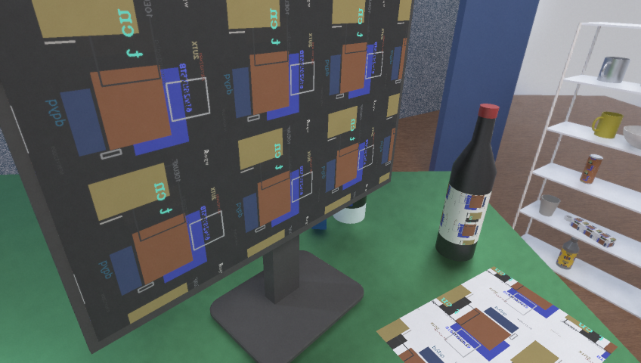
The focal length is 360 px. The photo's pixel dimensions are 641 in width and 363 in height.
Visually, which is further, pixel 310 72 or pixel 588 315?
pixel 588 315

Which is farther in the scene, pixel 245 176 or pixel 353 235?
pixel 353 235

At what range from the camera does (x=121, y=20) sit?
0.28 m

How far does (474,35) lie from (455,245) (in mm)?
1929

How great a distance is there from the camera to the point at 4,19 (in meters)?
0.24

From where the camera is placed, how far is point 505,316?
0.59m

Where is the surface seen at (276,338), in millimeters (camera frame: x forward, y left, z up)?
(528, 65, -230)

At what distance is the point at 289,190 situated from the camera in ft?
1.65

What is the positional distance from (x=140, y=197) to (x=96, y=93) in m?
0.10

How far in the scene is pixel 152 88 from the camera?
320 mm

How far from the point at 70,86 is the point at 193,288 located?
258 mm

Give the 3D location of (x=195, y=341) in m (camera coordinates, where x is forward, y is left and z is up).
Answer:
(0.531, 0.185, -0.236)

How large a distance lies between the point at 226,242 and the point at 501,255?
1.859 feet

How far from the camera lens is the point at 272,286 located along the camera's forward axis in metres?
0.57

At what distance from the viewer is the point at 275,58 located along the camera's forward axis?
16.09 inches

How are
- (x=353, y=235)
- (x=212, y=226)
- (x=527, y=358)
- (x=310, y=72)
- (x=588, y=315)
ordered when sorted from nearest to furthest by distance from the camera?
(x=212, y=226)
(x=310, y=72)
(x=527, y=358)
(x=588, y=315)
(x=353, y=235)

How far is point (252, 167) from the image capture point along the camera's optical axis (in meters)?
0.44
